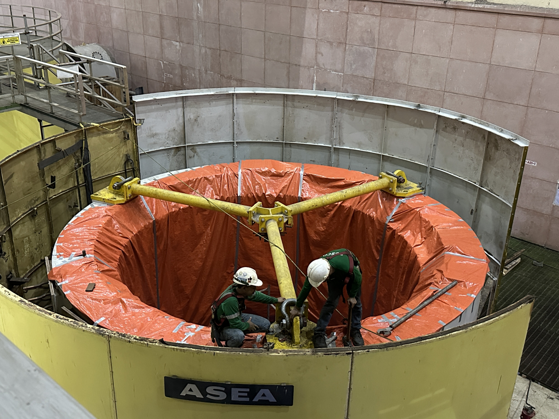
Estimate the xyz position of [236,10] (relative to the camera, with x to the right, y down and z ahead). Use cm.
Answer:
(-104, -481, 1315)

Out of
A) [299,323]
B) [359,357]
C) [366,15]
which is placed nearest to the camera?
[359,357]

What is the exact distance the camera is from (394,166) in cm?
991

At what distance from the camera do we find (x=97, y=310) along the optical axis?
5426 millimetres

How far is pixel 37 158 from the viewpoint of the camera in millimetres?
7980

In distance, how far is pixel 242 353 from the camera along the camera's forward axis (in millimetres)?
3762

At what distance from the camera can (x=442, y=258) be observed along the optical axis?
265 inches

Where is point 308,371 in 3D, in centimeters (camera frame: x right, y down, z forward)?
(20, 114, 385)

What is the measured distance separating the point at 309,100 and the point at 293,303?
233 inches

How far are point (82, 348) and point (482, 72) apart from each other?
8.53 metres

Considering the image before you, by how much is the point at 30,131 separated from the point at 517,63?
9.85 metres

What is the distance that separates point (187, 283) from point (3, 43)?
592 cm

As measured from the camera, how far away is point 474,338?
4086 millimetres

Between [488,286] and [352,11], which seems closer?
[488,286]

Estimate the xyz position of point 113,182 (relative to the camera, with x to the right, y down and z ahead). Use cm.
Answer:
(-236, -38, 775)

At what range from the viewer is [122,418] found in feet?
14.0

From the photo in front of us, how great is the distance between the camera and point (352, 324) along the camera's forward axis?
17.8 ft

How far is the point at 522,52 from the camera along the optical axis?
9.32 metres

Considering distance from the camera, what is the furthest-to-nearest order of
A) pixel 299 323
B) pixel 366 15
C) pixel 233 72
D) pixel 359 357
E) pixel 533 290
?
pixel 233 72 → pixel 366 15 → pixel 533 290 → pixel 299 323 → pixel 359 357

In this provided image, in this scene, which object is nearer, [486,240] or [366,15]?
[486,240]

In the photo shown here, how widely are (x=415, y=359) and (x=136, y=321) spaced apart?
2752mm

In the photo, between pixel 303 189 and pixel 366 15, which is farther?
pixel 366 15

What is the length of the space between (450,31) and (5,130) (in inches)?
361
